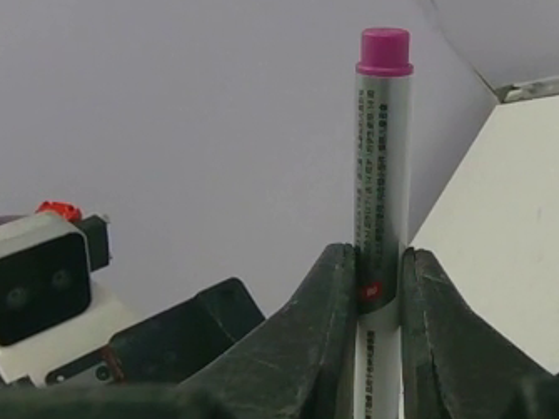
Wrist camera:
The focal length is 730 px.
The scene depth at the surface at column 74, row 249 is 31 centimetres.
Looking through the camera, the surface at column 147, row 224 is about 81 centimetres away.
In camera coordinates, the surface at column 246, row 251 has a depth of 86 centimetres.
The image puts the surface at column 9, row 272 at a depth of 30 centimetres.
